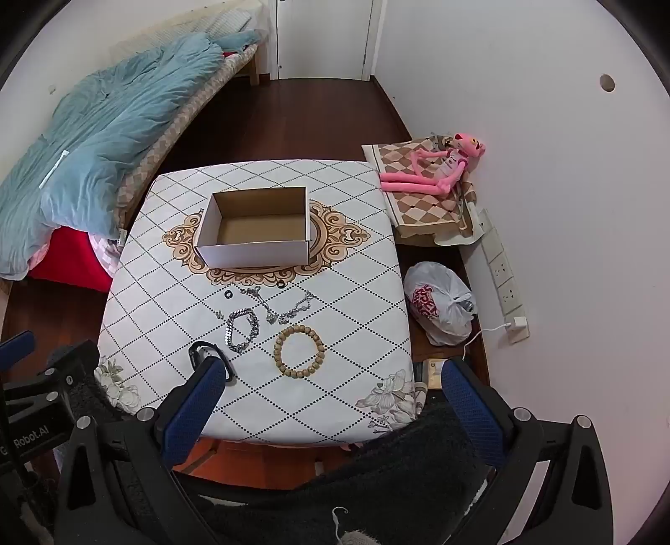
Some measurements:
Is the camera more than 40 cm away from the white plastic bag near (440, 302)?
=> yes
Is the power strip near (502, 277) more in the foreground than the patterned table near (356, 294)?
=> no
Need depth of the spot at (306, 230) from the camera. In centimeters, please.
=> 38.0 cm
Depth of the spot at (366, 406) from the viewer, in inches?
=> 13.4 in
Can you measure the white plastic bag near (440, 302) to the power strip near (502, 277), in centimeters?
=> 22.2 cm
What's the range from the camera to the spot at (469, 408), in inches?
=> 3.2 in
